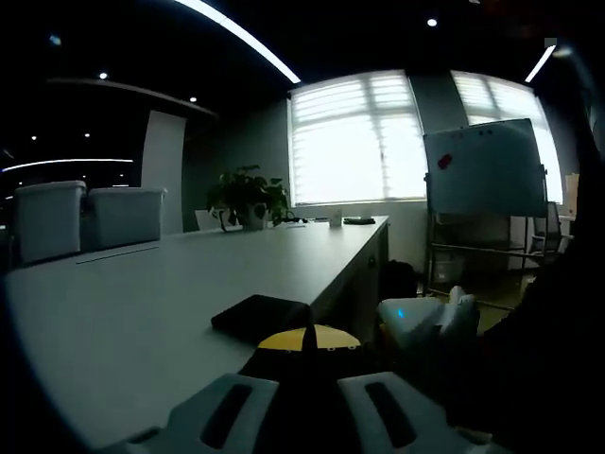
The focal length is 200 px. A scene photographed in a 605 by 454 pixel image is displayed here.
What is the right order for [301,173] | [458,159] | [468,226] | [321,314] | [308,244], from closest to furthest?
[321,314] → [308,244] → [458,159] → [468,226] → [301,173]

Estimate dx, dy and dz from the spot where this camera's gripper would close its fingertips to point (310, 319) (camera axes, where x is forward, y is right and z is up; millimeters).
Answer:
(22, 4, -19)

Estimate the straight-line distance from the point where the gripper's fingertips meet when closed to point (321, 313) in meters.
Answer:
0.056

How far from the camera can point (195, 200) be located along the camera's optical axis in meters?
3.455

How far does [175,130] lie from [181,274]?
3.413 meters

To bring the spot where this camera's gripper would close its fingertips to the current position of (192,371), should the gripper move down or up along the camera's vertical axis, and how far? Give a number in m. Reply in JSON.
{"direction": "down", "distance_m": 0.021}

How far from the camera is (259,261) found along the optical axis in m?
0.322

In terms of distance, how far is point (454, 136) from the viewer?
97.9 centimetres

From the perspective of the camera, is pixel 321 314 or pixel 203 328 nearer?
pixel 203 328

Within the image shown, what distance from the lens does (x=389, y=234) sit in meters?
2.086

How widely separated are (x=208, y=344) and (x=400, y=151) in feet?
7.876

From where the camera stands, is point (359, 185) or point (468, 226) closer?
point (468, 226)

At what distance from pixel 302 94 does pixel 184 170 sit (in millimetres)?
2886

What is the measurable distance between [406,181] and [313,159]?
1.192m

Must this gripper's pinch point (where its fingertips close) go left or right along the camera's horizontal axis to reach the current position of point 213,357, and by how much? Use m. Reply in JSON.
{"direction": "left", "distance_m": 0.051}

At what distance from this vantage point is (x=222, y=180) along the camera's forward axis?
35.96 inches

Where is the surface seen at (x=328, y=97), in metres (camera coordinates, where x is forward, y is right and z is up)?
(2.292, 0.271, 1.795)

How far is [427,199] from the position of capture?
1.279 meters

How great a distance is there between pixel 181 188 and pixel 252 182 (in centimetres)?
250.2

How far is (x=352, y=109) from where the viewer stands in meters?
2.182

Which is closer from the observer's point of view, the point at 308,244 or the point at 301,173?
the point at 308,244

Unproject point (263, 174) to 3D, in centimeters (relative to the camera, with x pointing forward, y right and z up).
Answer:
(276.2, -65.2, 79.8)

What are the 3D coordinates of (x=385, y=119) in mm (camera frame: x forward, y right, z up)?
(2024, 923, 1328)

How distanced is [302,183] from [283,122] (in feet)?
3.235

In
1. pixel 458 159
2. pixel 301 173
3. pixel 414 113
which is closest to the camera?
pixel 458 159

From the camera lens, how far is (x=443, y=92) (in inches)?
63.88

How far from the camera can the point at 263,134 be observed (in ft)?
8.904
